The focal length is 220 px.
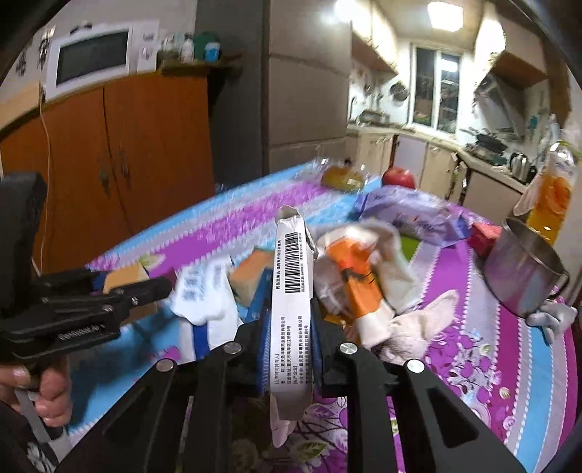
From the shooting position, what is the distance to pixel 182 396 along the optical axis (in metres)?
0.060

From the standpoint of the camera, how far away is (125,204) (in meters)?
0.605

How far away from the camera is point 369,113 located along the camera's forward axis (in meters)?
2.337

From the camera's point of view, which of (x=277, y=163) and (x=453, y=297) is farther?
(x=277, y=163)

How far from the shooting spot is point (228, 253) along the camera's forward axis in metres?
0.285

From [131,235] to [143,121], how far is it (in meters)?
0.405

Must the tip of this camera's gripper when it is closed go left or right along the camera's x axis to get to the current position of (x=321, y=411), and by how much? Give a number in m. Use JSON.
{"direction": "right", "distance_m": 0.021}

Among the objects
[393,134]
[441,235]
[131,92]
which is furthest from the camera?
[393,134]

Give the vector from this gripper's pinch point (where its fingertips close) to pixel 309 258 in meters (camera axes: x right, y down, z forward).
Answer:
(0.010, -0.031, 0.004)

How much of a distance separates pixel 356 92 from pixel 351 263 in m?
2.915

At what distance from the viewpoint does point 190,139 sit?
2.327 ft

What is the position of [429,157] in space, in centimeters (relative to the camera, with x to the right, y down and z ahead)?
(168.2, -111.0, 219.1)

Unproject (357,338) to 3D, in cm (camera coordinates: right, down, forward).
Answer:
(3.8, 5.2, 11.8)

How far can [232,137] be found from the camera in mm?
811

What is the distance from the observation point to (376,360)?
69 mm

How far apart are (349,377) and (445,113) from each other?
358.7cm

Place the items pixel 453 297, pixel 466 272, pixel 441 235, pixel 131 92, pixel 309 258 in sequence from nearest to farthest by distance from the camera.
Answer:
pixel 309 258, pixel 453 297, pixel 466 272, pixel 441 235, pixel 131 92

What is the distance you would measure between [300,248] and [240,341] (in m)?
0.064

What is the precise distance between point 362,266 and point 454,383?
15.1cm

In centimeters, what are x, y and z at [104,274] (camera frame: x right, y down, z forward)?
(-16.7, 2.3, 14.6)

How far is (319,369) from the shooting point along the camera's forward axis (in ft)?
0.239

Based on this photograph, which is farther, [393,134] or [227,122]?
[393,134]

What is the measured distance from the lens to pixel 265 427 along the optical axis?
0.122 meters

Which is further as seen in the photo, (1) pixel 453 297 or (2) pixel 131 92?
(2) pixel 131 92

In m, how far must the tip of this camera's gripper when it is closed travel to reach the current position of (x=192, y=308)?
0.079

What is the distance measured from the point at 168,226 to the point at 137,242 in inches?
2.51

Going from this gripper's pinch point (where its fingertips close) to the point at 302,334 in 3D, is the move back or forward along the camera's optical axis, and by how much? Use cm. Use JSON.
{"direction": "back", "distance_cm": 3.3}
